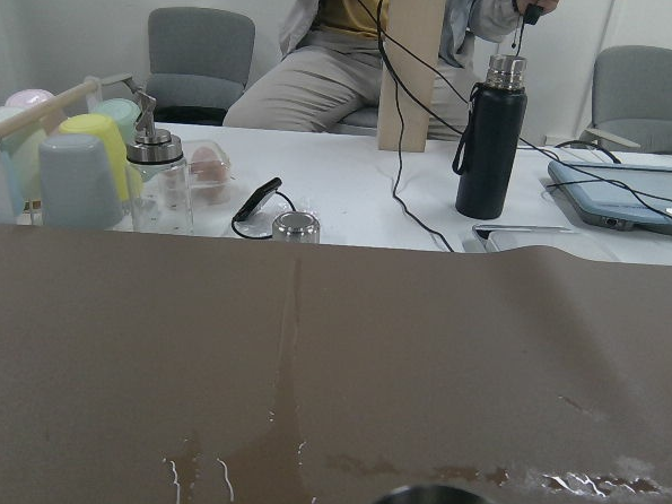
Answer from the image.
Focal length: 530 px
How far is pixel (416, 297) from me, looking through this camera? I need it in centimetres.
Close to 41 cm.
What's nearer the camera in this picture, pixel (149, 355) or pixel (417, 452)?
I'd say pixel (417, 452).
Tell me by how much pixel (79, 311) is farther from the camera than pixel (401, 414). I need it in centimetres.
That's about 7 cm.
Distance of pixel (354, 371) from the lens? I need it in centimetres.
Pixel (354, 371) sits about 33 cm away.
